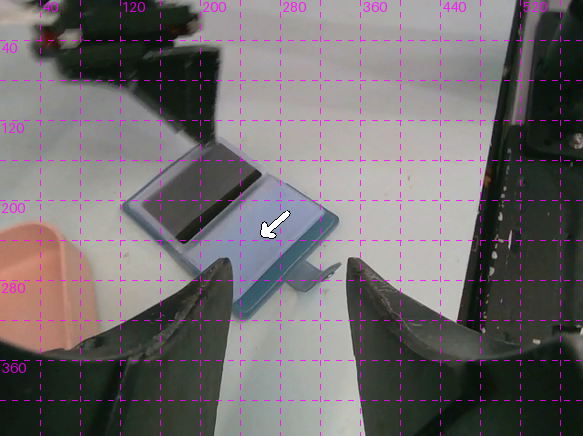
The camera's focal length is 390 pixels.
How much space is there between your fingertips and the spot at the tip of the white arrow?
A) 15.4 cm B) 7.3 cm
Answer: A
